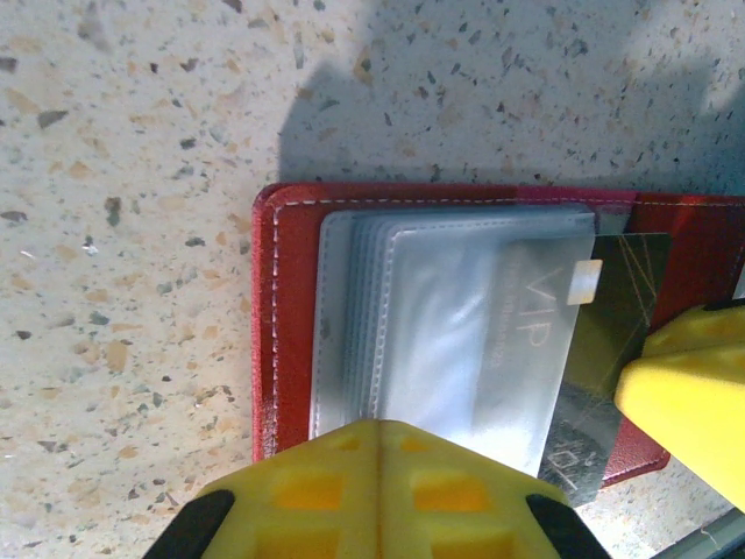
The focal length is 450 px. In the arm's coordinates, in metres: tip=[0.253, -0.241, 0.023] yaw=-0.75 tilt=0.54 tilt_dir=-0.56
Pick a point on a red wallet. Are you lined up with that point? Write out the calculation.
Red wallet: at (291, 303)
Where the gripper would land: (349, 409)
Gap right in the picture ≈ -0.014 m
Gap up in the picture ≈ 0.032 m
Picture right, in the arm's axes = (cos(yaw), sin(yaw)) = (cos(-0.75), sin(-0.75)) = (0.732, -0.682)
Picture up, in the arm's axes = (-sin(yaw), cos(yaw)) = (0.682, 0.732)
Move = gap right × picture right + gap up × picture up = -0.014 × (0.732, -0.682) + 0.032 × (0.682, 0.732) = (0.012, 0.033) m
Target = tip + move = (0.253, -0.241) + (0.012, 0.033) = (0.265, -0.208) m
Distance to move = √(0.012² + 0.033²) = 0.035 m
Lined up (within 0.02 m)? 0.035 ≥ 0.02, so no
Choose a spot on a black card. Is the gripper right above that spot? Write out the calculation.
Black card: at (623, 315)
Where the gripper would land: (349, 409)
Gap right in the picture ≈ 0.071 m
Gap up in the picture ≈ 0.014 m
Picture right, in the arm's axes = (cos(yaw), sin(yaw)) = (cos(-0.75), sin(-0.75)) = (0.732, -0.682)
Picture up, in the arm's axes = (-sin(yaw), cos(yaw)) = (0.682, 0.732)
Move = gap right × picture right + gap up × picture up = 0.071 × (0.732, -0.682) + 0.014 × (0.682, 0.732) = (0.062, -0.038) m
Target = tip + move = (0.253, -0.241) + (0.062, -0.038) = (0.315, -0.279) m
Distance to move = √(0.062² + (-0.038)²) = 0.073 m
Lined up (within 0.02 m)? 0.073 ≥ 0.02, so no
